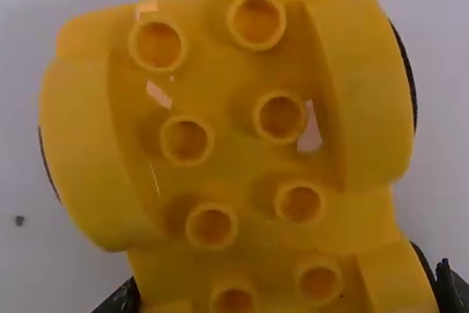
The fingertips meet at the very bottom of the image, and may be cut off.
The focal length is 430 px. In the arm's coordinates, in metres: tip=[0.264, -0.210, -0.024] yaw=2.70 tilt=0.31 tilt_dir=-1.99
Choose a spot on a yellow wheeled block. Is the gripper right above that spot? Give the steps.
Yellow wheeled block: pixel (228, 119)
Going straight down, the gripper lands at: (272, 302)
Offset right in the image ≈ -0.006 m
Offset up in the image ≈ 0.044 m
Image right, in the arm's axes = (cos(yaw), sin(yaw)) = (cos(2.70), sin(2.70)) = (-0.904, 0.427)
Image up, in the arm's axes = (-sin(yaw), cos(yaw)) = (-0.427, -0.904)
Move = offset right × image right + offset up × image up = -0.006 × (-0.904, 0.427) + 0.044 × (-0.427, -0.904) = (-0.013, -0.042) m
New position = tip + move = (0.264, -0.210) + (-0.013, -0.042) = (0.251, -0.252) m
Length of the move = √((-0.013)² + (-0.042)²) = 0.044 m
Lined up (within 0.02 m)? 0.044 ≥ 0.02, so no
